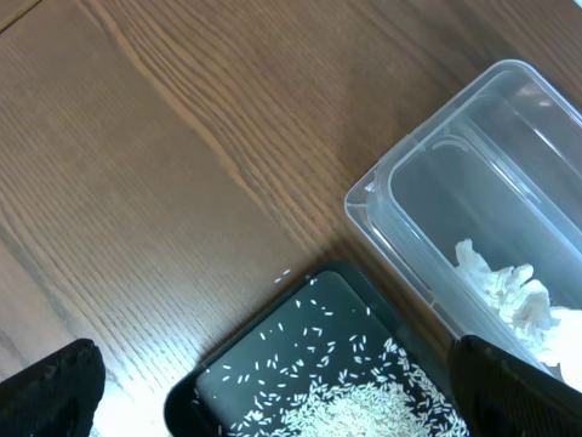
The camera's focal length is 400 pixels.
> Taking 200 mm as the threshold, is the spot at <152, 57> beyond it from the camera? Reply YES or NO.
YES
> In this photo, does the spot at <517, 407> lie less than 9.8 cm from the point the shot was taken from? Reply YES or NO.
YES
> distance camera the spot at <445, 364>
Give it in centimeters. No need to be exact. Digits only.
34
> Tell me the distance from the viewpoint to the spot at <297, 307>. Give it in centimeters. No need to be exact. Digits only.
34
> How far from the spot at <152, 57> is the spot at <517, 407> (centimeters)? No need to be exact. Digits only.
39
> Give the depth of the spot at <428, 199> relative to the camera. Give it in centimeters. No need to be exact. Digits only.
36
